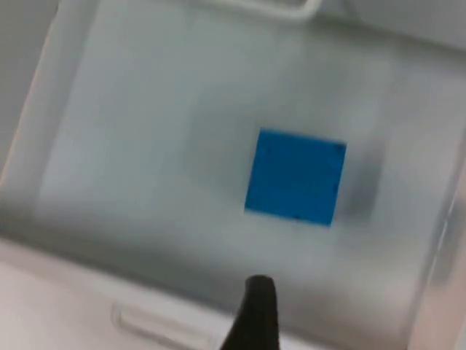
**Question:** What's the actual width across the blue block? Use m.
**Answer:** approx. 0.050 metres

